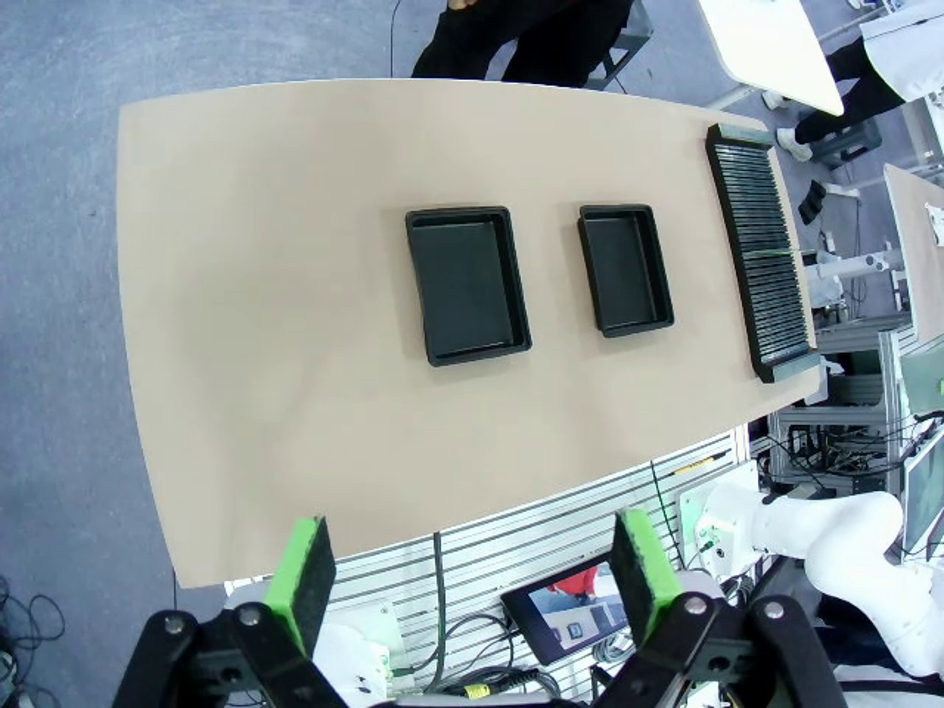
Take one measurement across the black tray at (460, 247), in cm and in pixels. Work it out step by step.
True size ≈ 12.9 cm
Opposite edges: (419, 290), (518, 274)
Apparent size = √((518 - 419)² + (290 - 274)²) = 100 px
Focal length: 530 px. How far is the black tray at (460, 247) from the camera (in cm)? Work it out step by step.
Depth = focal length · true size / apparent size = 530 · 12.9 / 100 = 68.4 cm
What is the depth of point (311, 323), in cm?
59.6
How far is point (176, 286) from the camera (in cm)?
53.6
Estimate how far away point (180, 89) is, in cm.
128.0
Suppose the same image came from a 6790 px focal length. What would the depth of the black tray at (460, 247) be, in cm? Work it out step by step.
Depth = focal length · true size / apparent size = 6790 · 12.9 / 100 = 875.9 cm
